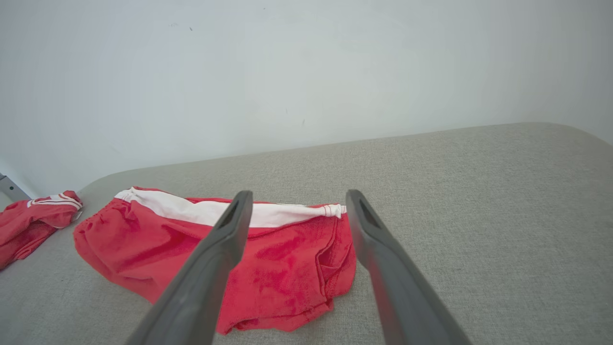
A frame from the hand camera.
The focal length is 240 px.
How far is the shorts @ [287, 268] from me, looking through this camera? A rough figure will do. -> 21 centimetres from the camera.
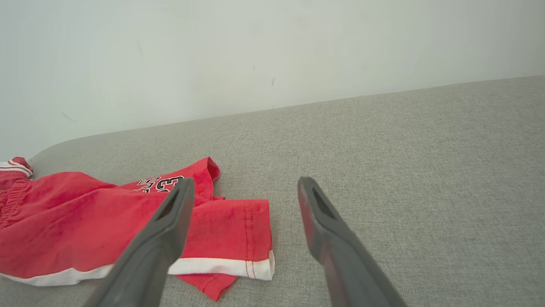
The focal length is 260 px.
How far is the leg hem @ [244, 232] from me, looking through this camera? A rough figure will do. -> 19 centimetres from the camera.
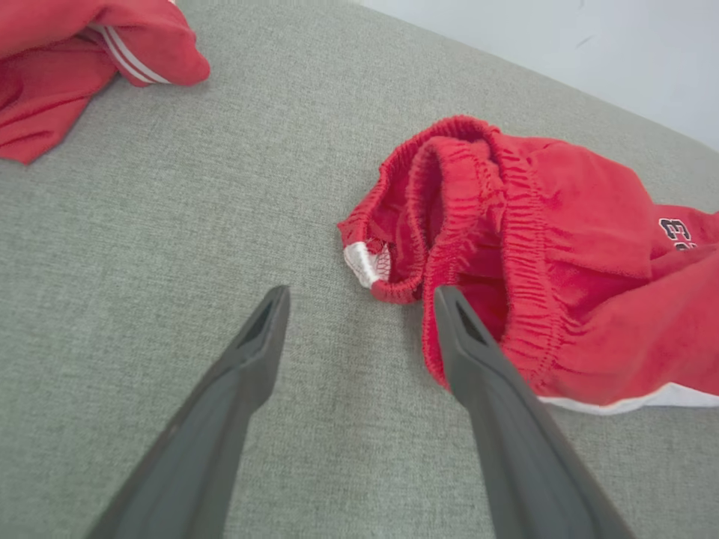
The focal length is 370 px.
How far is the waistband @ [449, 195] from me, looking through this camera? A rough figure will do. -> 12 centimetres from the camera.
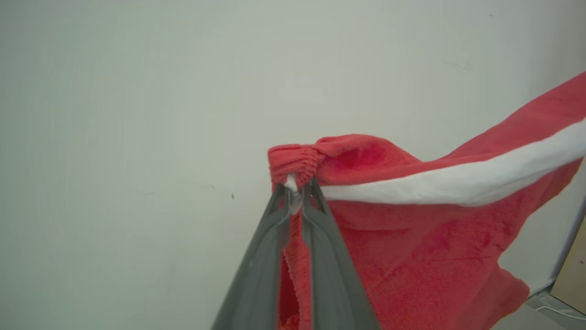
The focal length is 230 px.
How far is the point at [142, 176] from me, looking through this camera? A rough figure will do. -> 27 centimetres from the camera.
